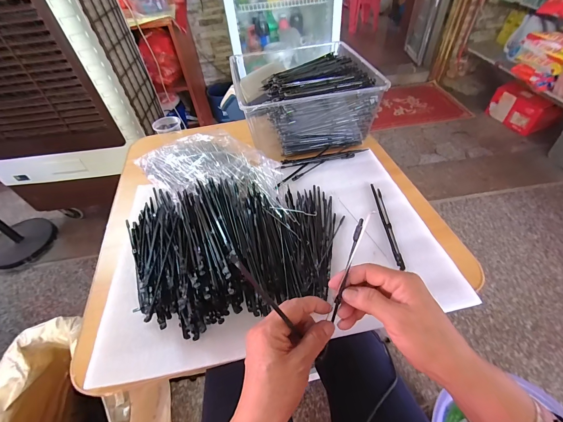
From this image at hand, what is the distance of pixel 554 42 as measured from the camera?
148.3 cm

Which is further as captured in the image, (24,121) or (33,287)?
(33,287)

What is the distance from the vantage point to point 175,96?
1637 mm

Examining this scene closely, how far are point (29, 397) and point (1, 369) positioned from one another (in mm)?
196

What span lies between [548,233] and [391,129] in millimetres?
1057

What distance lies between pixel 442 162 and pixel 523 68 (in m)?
0.798

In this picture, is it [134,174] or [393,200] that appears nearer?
[393,200]

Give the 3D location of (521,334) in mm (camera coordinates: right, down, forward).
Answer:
(885, 458, 1003)

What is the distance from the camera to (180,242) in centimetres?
41.0

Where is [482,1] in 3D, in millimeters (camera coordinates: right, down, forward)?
(1480, -1538, 1997)

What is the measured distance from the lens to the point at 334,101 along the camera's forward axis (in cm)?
53.6

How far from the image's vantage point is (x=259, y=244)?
16.27 inches

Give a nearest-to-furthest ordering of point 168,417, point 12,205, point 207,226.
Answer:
point 207,226
point 168,417
point 12,205

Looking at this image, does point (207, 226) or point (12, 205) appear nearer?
point (207, 226)

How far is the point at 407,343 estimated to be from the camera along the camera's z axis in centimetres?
23.6

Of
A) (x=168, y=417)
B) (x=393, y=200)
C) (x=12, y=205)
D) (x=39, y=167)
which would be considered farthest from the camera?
(x=12, y=205)

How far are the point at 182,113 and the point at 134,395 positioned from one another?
142.9 centimetres

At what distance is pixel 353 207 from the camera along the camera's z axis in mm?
498

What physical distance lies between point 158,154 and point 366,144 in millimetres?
467

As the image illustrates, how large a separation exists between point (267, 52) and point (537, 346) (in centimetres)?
185.5

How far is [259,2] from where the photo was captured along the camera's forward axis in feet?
4.706

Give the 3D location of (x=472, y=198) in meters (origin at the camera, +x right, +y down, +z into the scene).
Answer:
(1.030, -0.067, 1.465)

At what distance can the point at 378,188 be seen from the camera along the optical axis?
522 millimetres
